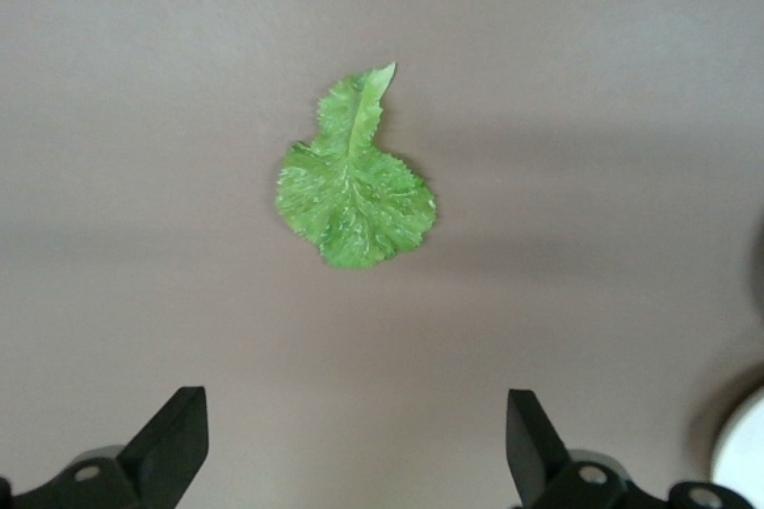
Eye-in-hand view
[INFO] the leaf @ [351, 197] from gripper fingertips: 0.27 meters
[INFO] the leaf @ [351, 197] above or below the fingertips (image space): above
